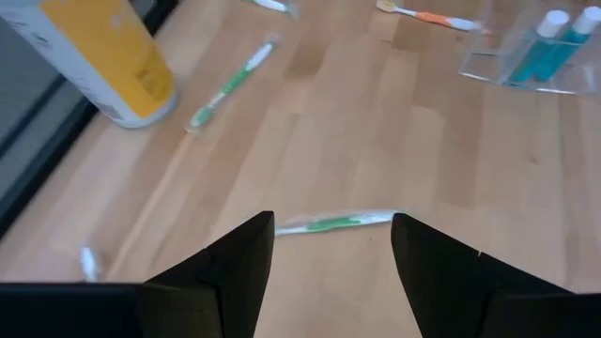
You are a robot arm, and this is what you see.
From the wrist camera, does the green toothbrush at (333, 222) show up left or right of the gripper?
right
How much more forward travel do the fingers need to be level with the green toothbrush at (333, 222) in centimetres?
20.8 cm
